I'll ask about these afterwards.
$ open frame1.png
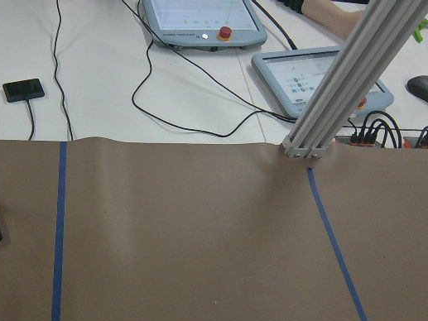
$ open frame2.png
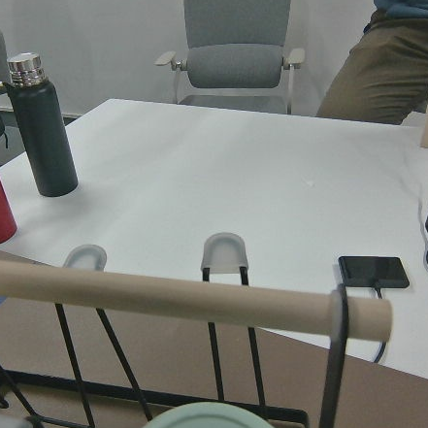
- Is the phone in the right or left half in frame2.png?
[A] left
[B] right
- [B]
